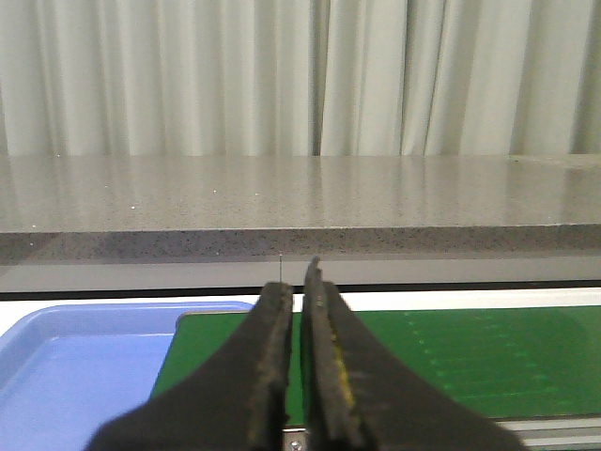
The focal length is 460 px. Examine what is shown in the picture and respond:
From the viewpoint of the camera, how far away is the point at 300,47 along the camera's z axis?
1.140 meters

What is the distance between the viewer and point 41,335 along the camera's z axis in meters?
0.508

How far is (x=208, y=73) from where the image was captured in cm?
115.6

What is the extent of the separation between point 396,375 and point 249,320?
0.113ft

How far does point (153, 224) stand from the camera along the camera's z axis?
0.624 meters

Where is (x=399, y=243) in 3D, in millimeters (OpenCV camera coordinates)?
(132, 53, 619)

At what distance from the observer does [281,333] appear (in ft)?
0.303

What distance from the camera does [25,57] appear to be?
1129 mm

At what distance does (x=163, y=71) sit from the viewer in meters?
1.175

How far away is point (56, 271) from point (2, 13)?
802 millimetres

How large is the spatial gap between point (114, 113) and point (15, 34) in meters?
0.276

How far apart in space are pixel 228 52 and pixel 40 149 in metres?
0.548

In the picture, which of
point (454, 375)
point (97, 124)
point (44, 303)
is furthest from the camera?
point (97, 124)

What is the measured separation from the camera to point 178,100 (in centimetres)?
117.5

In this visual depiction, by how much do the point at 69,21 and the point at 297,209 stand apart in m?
0.818

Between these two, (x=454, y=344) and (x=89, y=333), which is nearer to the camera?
(x=454, y=344)

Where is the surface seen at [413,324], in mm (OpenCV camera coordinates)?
(102, 109, 420)

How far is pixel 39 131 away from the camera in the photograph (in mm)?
1189

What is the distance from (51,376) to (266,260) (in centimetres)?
27.6

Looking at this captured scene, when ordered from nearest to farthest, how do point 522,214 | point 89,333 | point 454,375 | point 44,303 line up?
point 454,375 < point 89,333 < point 44,303 < point 522,214

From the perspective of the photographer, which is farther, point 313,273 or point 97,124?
point 97,124

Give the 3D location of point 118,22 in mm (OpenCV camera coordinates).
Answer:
(-435, -434, 1105)

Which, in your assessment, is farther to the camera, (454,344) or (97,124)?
(97,124)
